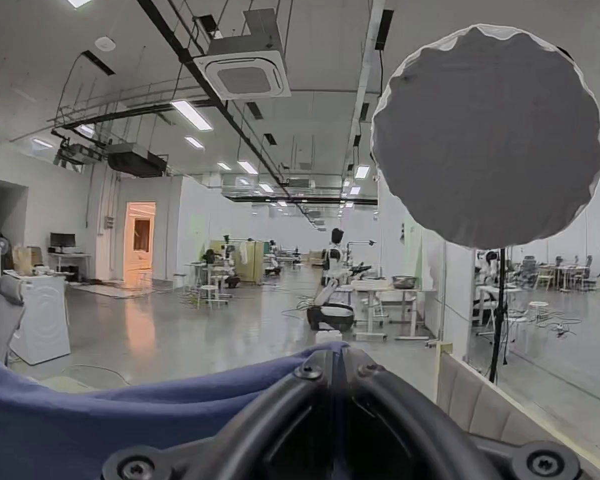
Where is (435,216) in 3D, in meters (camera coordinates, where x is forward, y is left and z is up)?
(1.017, -0.527, 0.090)

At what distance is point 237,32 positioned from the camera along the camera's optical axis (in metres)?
4.49

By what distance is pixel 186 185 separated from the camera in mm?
7135

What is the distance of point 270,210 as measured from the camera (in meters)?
7.90

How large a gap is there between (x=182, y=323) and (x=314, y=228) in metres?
4.58

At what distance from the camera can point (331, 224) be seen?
7.79m

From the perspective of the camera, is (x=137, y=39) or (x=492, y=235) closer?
(x=492, y=235)

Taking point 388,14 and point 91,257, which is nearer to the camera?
point 388,14

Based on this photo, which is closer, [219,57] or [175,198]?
[219,57]

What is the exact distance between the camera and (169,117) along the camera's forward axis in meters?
7.20

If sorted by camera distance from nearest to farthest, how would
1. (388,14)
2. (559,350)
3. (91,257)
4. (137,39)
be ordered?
(559,350)
(388,14)
(137,39)
(91,257)

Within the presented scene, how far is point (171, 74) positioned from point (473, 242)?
7073 mm

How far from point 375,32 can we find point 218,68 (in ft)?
7.14

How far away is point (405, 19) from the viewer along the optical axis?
3.66m

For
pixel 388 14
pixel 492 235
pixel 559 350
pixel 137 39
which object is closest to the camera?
pixel 492 235

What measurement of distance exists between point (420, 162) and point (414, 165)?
2.3 cm

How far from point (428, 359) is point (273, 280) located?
16.991 ft

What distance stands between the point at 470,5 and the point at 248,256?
7400 millimetres

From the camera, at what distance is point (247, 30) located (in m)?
4.43

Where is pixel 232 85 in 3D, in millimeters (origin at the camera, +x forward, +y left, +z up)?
(3263, 929, 1958)

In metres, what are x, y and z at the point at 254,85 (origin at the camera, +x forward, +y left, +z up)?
(3.277, 0.640, 1.954)

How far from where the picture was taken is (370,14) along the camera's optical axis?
9.100 ft

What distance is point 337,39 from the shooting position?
456.6 cm
